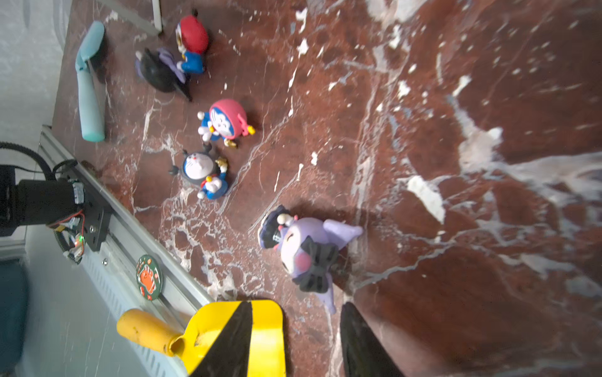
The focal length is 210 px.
[request] Give me the fingertip distance to the grey-headed figurine @ 202,172.
[reply] My estimate: 0.134 metres.
[request] The black bow @ 309,251 and the black-and-purple figurine @ 160,71, which one is more close to the robot fingers?
[reply] Closest is the black bow.
[request] Horizontal and vertical move so the jaws point at the red-headed figurine @ 192,39?
[reply] Translate 0.090 metres to the left and 0.116 metres up.
[request] Distance of the pink-headed figurine @ 224,119 from the gripper fingertips?
[reply] approx 0.135 metres
[request] tcp to the red-headed figurine @ 192,39 along the approach axis, how far
[reply] Something like 0.174 metres.
